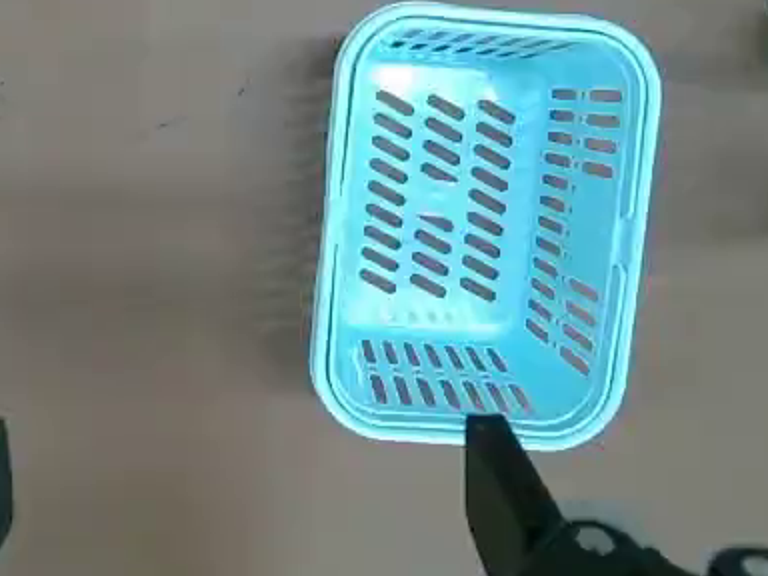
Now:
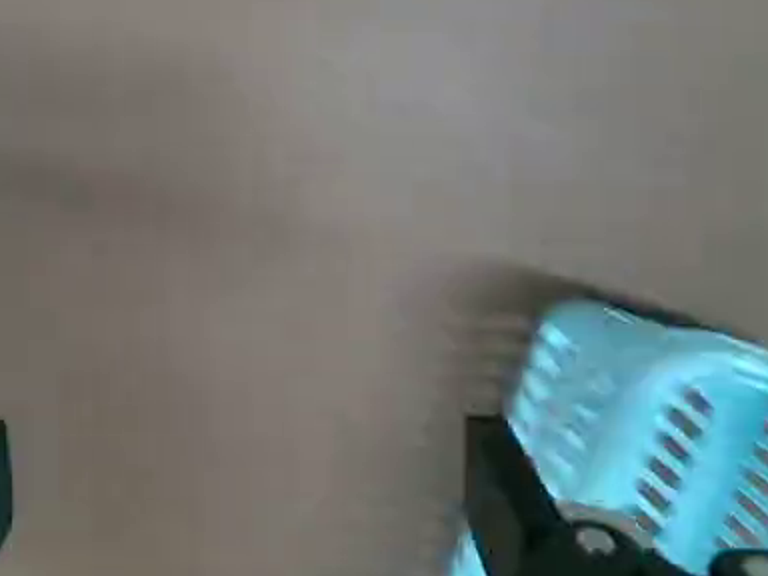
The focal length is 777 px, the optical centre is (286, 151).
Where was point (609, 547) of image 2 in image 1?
on the gripper
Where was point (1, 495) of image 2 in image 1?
on the gripper
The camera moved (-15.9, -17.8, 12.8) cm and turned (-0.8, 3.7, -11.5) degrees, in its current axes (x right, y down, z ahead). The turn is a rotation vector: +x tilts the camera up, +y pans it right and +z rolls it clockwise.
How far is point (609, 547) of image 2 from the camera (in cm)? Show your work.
In image 1: it moves with the camera, so can't triangulate
Depth by eye ≈ 9.5 cm
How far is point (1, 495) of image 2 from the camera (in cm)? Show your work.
In image 1: it moves with the camera, so can't triangulate
Depth by eye ≈ 13.7 cm
